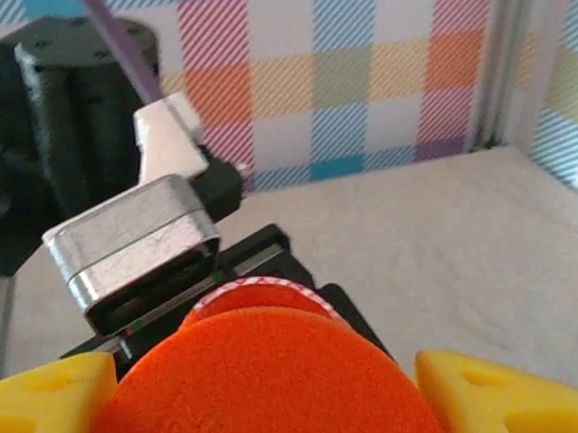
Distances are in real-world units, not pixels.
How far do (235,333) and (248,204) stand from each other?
675mm

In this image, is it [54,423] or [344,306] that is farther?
[344,306]

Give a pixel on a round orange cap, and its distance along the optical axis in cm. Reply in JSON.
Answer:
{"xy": [275, 416], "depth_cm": 7.7}

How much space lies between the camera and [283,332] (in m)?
0.080

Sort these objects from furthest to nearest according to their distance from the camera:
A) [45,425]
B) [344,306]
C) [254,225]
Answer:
[254,225] > [344,306] > [45,425]

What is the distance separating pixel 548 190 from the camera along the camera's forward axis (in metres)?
0.775

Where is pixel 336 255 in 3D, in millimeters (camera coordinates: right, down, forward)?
(54, 44, 672)

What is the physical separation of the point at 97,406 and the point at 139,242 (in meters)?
0.069

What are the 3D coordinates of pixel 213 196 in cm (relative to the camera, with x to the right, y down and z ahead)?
(-2.2, -0.6, 16.3)

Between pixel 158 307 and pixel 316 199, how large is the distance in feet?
1.880

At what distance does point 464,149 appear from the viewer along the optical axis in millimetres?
941

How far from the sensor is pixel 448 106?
0.883 metres

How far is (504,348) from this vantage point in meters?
0.567

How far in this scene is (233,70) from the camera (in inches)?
28.84

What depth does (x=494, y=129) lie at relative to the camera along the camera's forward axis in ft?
2.968

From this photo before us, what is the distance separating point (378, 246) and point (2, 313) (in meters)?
0.427

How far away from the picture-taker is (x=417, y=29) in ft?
2.581

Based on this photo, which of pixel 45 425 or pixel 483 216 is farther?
pixel 483 216
